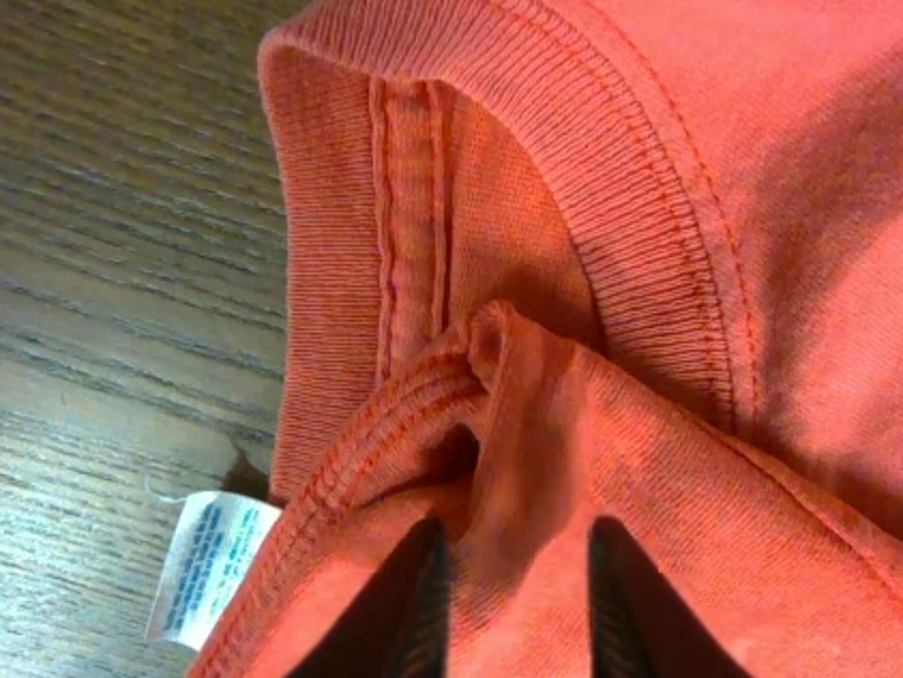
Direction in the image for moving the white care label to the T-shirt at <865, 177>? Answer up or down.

Up.

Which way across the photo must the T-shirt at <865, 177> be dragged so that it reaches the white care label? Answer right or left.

Left.

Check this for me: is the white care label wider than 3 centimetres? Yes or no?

No.

